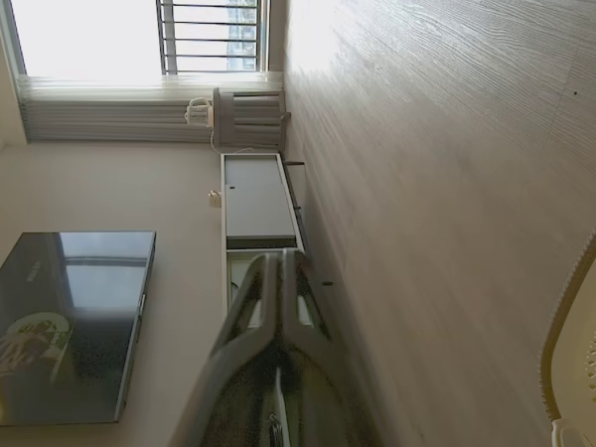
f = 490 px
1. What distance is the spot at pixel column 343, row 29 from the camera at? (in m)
1.82 m
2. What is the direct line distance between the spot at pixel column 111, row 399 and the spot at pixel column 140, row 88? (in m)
2.44 m
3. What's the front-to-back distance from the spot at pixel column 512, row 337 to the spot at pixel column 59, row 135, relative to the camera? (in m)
2.77 m
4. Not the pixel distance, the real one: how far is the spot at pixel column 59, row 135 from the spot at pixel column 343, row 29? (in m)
2.72 m
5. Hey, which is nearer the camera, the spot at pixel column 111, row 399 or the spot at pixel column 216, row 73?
the spot at pixel column 111, row 399
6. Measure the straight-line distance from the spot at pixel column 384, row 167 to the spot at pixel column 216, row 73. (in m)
2.49 m
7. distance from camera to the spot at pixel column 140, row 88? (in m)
3.47 m
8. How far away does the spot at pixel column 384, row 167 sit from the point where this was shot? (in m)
1.46 m
